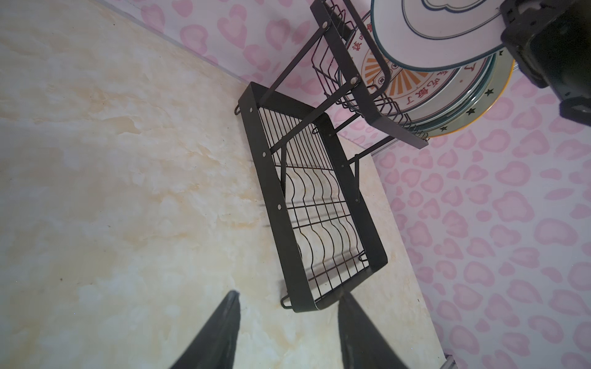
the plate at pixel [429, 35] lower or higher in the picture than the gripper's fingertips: higher
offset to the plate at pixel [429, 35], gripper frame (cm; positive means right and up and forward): [16.9, 12.5, 22.4]
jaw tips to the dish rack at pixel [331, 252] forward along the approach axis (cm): 28.9
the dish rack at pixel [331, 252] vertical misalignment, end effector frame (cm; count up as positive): -25.0
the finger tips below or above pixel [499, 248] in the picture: below
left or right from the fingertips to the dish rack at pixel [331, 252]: right
